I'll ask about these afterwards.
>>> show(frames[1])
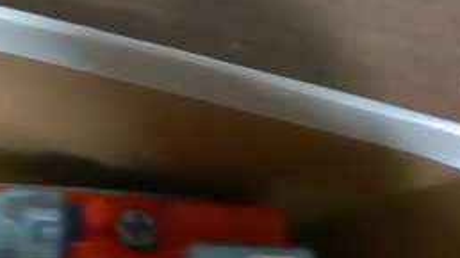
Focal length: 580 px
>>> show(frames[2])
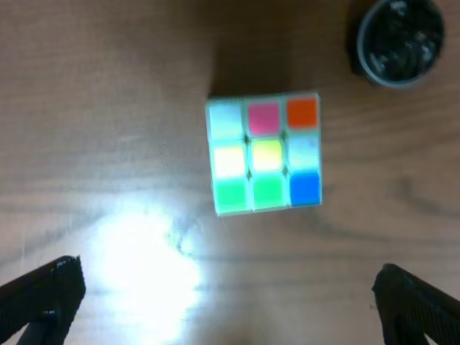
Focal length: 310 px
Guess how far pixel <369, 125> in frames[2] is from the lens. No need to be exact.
21 centimetres
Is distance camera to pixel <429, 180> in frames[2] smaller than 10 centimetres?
no
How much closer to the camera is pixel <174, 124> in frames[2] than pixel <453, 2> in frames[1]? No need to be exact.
5 centimetres
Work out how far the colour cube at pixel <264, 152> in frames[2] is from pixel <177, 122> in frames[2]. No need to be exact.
7 centimetres
